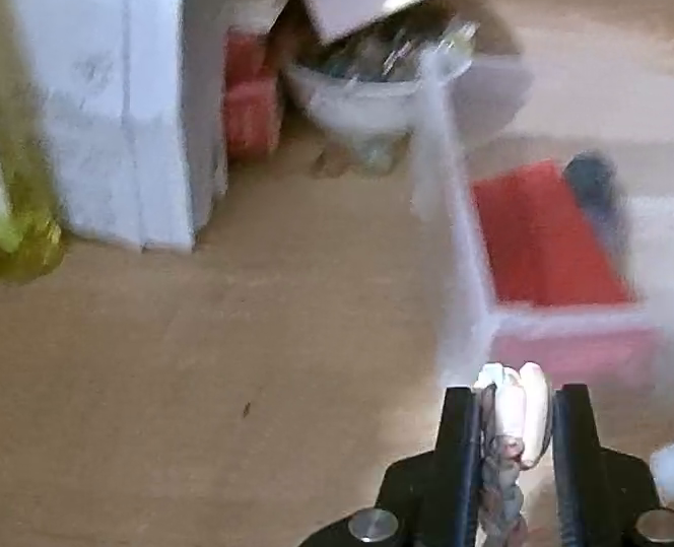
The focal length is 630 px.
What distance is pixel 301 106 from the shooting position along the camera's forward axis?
33.8cm

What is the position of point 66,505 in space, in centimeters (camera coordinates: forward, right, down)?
(20.3, -10.4, 8.2)

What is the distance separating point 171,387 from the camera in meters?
0.240

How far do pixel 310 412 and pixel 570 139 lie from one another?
191 millimetres

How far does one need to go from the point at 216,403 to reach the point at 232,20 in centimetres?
16.8

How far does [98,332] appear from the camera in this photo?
0.259m

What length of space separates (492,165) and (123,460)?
0.226 meters

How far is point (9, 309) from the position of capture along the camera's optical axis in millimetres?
268

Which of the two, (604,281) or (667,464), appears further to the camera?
(604,281)

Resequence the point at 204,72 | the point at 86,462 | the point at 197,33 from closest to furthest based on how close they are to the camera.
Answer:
the point at 86,462 → the point at 197,33 → the point at 204,72

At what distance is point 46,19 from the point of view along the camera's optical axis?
22.0cm

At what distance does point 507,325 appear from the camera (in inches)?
6.31

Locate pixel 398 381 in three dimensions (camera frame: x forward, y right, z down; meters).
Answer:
(0.241, 0.023, 0.042)

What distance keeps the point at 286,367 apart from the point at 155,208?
0.312 feet

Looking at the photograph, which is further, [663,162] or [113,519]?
[663,162]

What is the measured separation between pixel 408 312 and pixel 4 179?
18.9 centimetres

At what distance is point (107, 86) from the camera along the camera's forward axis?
237mm

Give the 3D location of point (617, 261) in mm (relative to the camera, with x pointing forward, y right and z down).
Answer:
(285, 137, -6)

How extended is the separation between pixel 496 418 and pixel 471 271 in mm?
63

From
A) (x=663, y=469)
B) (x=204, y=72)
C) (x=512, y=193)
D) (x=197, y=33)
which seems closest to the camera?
(x=663, y=469)

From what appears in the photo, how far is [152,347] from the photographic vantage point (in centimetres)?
25.4

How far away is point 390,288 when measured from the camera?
0.904 ft
